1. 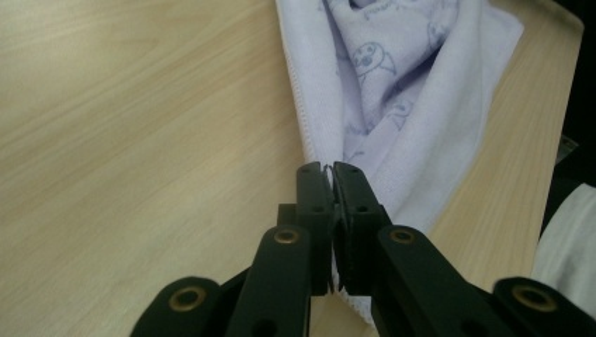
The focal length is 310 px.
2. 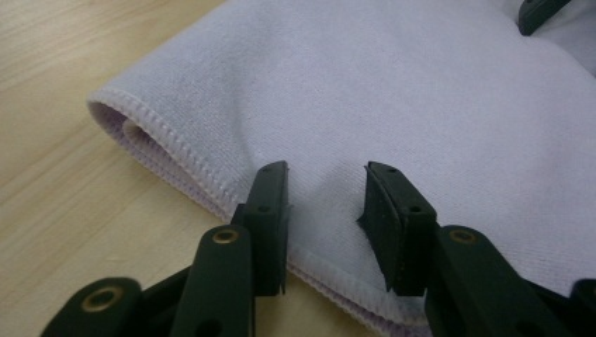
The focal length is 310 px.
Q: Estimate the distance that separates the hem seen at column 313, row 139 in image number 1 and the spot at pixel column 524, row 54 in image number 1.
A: 0.283 m
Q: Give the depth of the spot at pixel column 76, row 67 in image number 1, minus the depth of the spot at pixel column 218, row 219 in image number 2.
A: 0.052 m
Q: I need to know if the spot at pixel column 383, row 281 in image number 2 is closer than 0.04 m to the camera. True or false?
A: false
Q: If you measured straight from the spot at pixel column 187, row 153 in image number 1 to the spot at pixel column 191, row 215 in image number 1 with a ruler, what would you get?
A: 0.031 m
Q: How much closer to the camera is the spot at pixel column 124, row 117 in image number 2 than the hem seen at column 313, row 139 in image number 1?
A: 0.028 m
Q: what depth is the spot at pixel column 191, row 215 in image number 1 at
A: 0.130 m
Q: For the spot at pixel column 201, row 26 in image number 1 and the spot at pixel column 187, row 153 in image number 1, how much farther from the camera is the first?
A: 0.044 m
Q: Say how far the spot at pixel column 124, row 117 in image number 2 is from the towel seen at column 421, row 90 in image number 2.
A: 0.141 m
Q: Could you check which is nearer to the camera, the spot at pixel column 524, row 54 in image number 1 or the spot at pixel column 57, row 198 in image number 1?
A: the spot at pixel column 57, row 198 in image number 1
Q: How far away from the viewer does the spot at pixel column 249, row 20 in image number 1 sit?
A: 0.203 m
